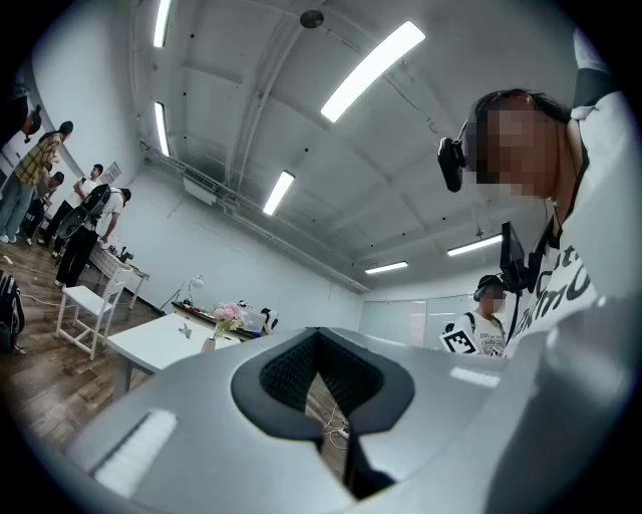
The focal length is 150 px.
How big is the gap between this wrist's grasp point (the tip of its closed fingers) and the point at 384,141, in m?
2.817

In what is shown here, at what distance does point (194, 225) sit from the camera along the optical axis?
3.091m

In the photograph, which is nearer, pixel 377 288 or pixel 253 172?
pixel 253 172

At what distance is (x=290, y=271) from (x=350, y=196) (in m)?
2.571

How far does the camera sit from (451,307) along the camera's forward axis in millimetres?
2837

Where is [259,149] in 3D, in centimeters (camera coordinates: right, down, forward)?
(-118.2, -211.5, 253.8)

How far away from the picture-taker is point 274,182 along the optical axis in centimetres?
328.9

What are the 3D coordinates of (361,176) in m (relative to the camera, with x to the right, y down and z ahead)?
(0.818, -1.517, 2.653)

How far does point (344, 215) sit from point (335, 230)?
0.740 metres

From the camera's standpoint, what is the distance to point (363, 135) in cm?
196.8

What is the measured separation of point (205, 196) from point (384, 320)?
5.893m

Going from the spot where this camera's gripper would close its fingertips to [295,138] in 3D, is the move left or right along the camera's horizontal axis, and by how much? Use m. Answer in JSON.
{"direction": "left", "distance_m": 0.416}

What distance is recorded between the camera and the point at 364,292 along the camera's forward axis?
17.771 ft

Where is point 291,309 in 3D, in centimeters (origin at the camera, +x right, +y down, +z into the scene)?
(-74.9, 148.7, 396.5)

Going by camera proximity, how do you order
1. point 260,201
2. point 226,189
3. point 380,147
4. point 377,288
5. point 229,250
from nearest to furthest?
point 380,147
point 226,189
point 229,250
point 260,201
point 377,288

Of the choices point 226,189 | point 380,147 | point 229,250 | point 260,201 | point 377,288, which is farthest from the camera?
point 377,288

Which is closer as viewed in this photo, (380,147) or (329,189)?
(380,147)

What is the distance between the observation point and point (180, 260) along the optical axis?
2756mm

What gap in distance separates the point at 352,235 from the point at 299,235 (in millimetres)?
1601

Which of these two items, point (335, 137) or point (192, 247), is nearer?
point (335, 137)

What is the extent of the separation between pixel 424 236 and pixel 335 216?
2.307 m

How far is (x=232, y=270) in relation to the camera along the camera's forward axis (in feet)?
11.161

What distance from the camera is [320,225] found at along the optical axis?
4436 millimetres

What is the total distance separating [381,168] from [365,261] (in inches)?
132.60

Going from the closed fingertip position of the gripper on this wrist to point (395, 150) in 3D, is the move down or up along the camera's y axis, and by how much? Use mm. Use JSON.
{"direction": "up", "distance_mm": 1767}

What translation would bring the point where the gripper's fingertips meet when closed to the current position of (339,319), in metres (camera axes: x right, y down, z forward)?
(0.668, 2.057, 4.597)

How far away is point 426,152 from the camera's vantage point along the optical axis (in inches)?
72.52
